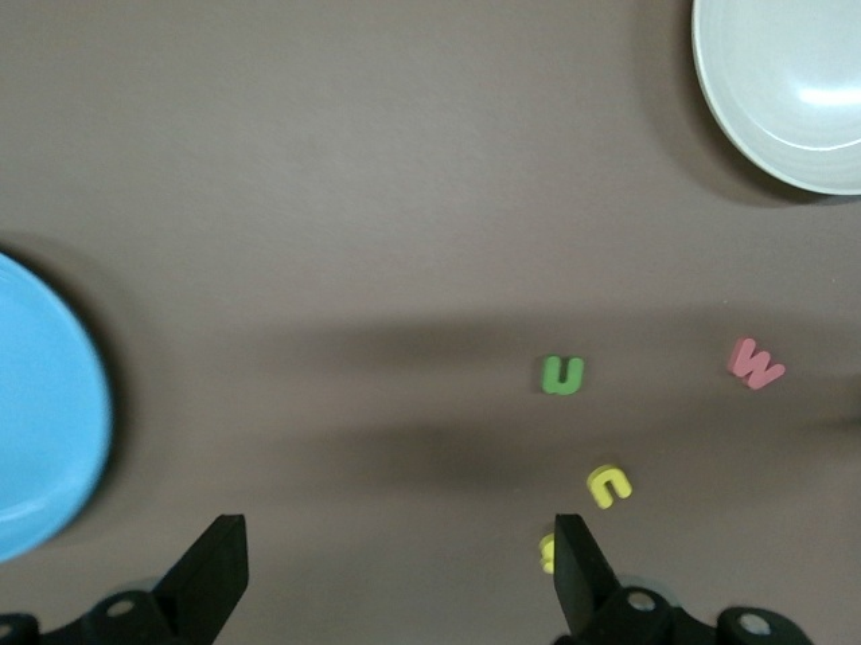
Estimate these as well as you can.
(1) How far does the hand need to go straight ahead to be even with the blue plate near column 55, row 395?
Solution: About 14 cm.
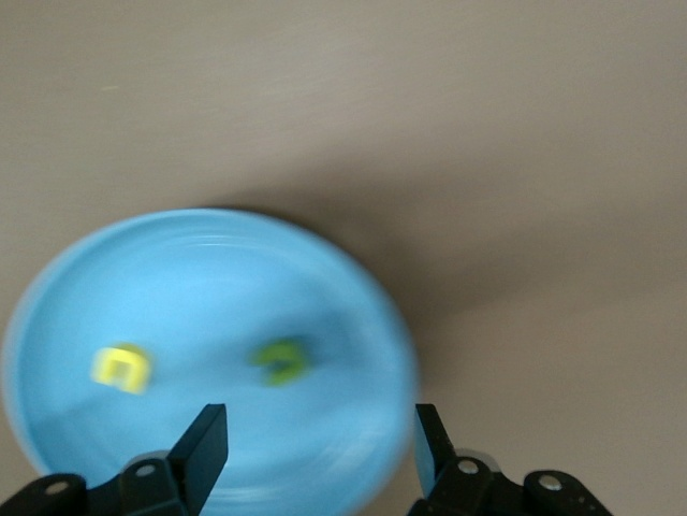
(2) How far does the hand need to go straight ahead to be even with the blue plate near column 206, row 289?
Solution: About 5 cm.
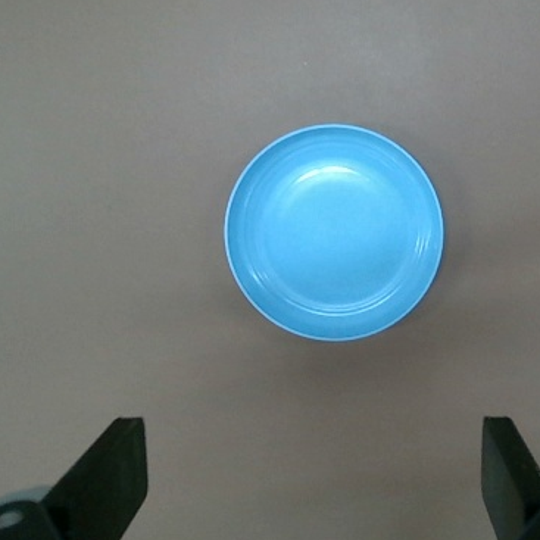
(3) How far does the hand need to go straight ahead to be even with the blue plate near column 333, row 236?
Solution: About 37 cm.
